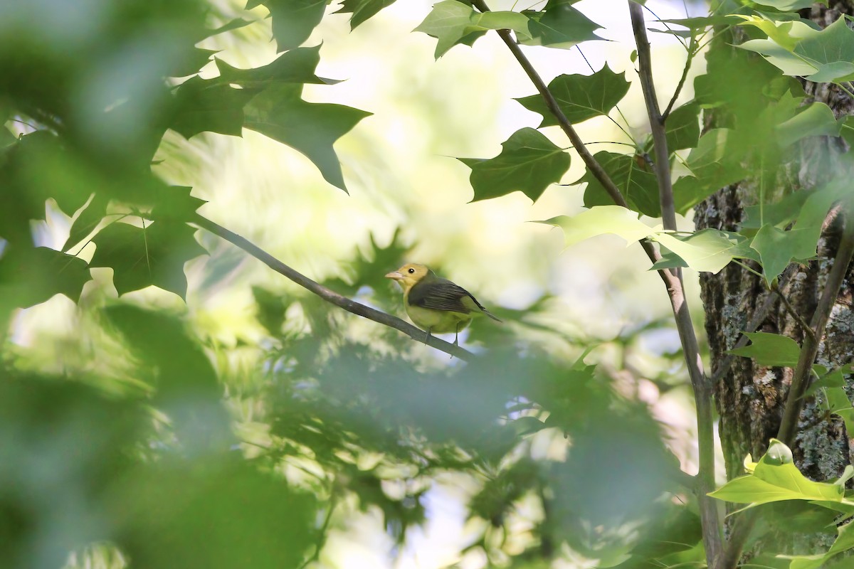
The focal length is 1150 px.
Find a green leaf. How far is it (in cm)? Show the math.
Location: (776, 484)
Endpoints: (710, 493), (844, 490)
Apparent span = sqrt((844 - 710)**2 + (493 - 490)**2) = 134 px
Real span ~ 14.8 cm
Depth = focal length * real span / apparent span = 1150 * 14.8 / 134 = 127.0 cm
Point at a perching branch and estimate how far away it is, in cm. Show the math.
Location: (330, 294)
Endpoints: (195, 222), (469, 360)
Apparent span = sqrt((469 - 195)**2 + (360 - 222)**2) = 307 px
Real span ~ 43.6 cm
Depth = focal length * real span / apparent span = 1150 * 43.6 / 307 = 163.3 cm
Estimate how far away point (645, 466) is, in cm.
145.4
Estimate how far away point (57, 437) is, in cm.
110.5
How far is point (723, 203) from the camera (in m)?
2.147
